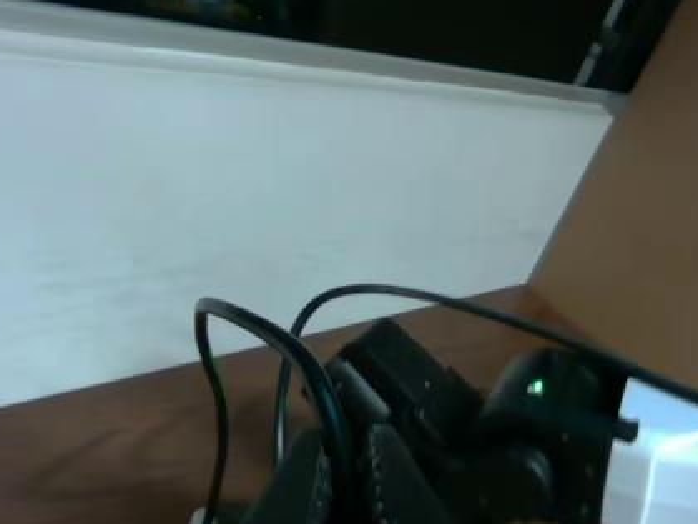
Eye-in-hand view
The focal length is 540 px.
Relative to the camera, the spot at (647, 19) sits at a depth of 88.1 centimeters.
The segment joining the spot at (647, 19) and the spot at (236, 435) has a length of 89.8 centimeters.
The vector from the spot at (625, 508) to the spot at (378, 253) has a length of 54.3 centimeters.
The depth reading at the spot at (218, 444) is 56.9 centimeters.
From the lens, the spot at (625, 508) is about 23.4 centimeters away.
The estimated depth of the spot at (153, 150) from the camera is 47.9 centimeters.
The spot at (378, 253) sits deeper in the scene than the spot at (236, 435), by 16.1 centimeters.
